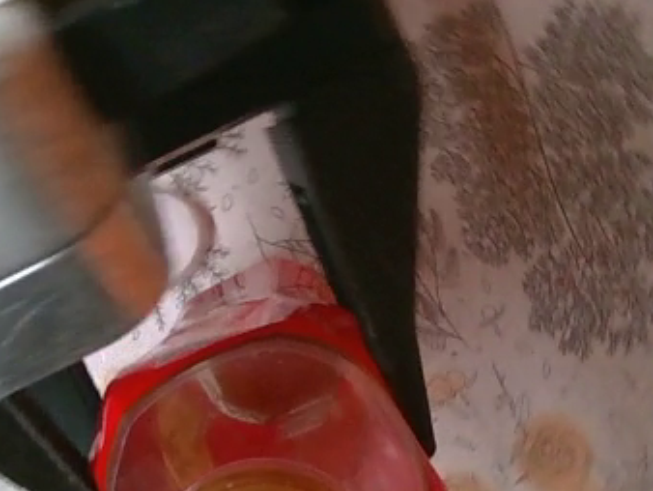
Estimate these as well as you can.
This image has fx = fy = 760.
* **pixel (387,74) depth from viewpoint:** 11.3 cm.
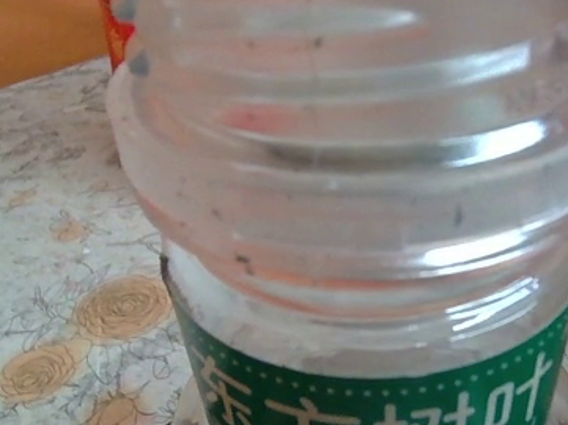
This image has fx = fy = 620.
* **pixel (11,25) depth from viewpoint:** 50.4 cm.
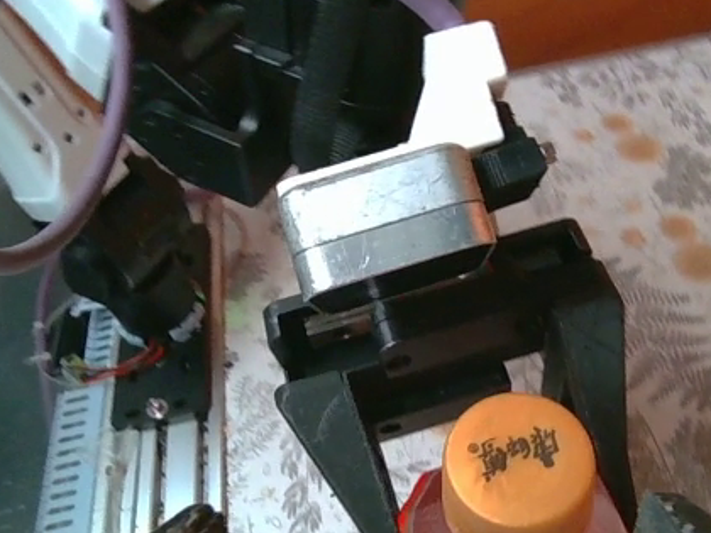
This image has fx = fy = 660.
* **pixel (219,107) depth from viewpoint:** 25.5 cm.
